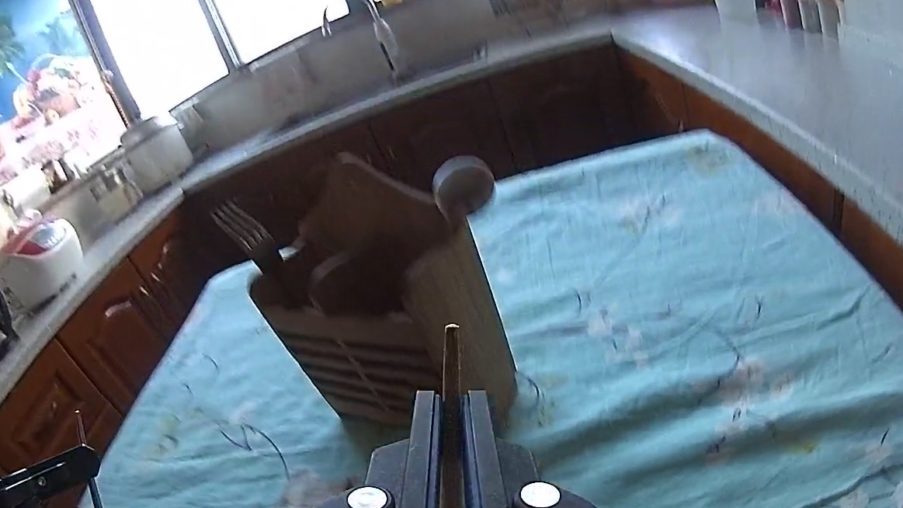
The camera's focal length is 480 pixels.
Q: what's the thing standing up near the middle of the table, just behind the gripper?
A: It's a brown holder with kitchen utensils sticking out of it.
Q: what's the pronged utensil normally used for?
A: picking up and eating food
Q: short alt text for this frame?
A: Gripper facing a utensil holder in a kitchen
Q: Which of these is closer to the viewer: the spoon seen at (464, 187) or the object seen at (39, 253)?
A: The spoon
